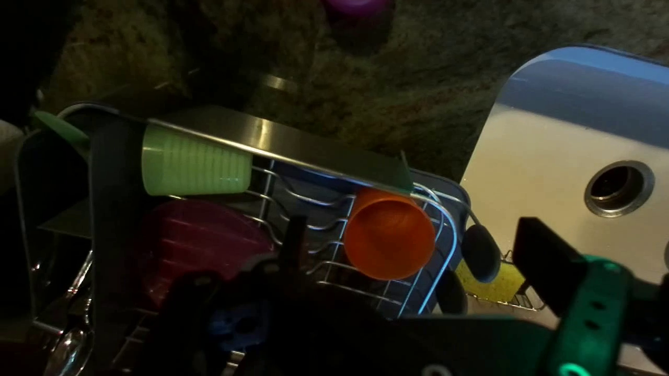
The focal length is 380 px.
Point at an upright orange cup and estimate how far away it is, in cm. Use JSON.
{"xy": [389, 237], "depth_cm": 36.2}
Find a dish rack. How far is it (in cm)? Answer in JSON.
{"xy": [313, 202], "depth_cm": 42.9}
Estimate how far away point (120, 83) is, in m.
0.41
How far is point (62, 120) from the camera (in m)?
0.25
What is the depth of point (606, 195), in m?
0.68
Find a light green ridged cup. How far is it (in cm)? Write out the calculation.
Position in the image: (195, 162)
Edges: (141, 160), (251, 164)
Span in pixels = √((251 - 141)² + (164 - 160)²) = 110 px
Physical span ≈ 8.9 cm
Depth = focal length × physical span / span in pixels = 380 × 8.9 / 110 = 30.7 cm
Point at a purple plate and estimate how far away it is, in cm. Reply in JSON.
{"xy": [204, 235], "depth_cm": 43.3}
